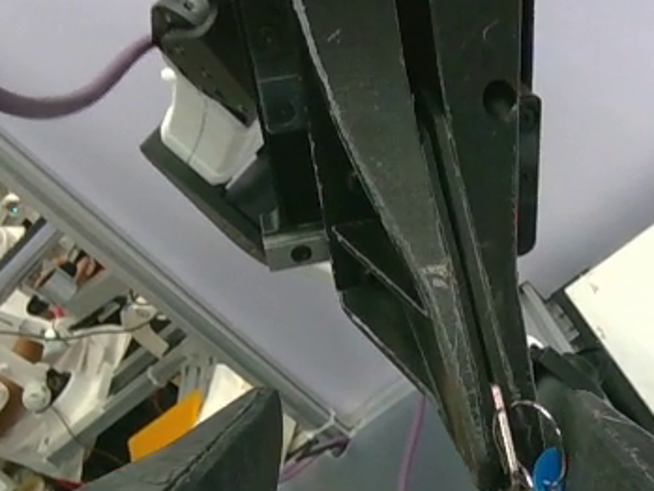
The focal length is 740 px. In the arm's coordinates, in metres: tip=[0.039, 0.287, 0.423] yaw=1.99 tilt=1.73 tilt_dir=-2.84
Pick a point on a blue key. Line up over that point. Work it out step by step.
Blue key: at (546, 471)
Where the gripper would land: (452, 439)
Gap right in the image: about 0.018 m
Gap up in the image: about -0.012 m
Image right, in the arm's axes = (cos(yaw), sin(yaw)) = (cos(1.99), sin(1.99)) = (-0.407, 0.913)
Image up, in the arm's axes = (-sin(yaw), cos(yaw)) = (-0.913, -0.407)
Move = gap right * image right + gap up * image up = 0.018 * (-0.407, 0.913) + (-0.012) * (-0.913, -0.407) = (0.004, 0.021) m
New position = tip + move = (0.039, 0.287) + (0.004, 0.021) = (0.043, 0.308) m
Distance to move = sqrt(0.004^2 + 0.021^2) = 0.021 m
Already lined up (within 0.02 m)? 0.021 >= 0.02, so no
